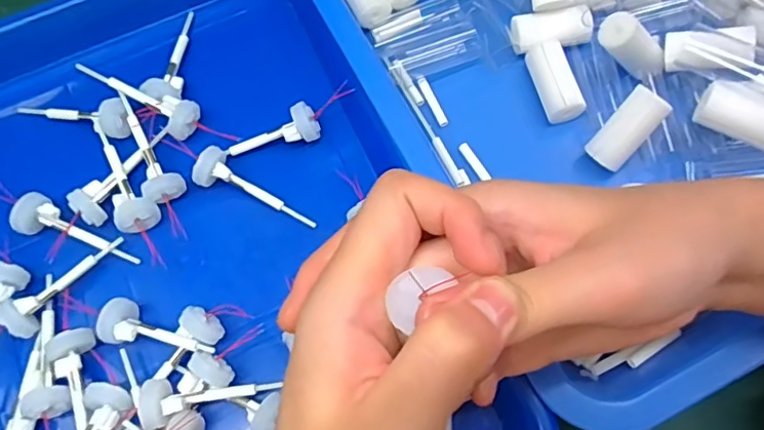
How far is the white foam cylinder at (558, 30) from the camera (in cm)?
31.0
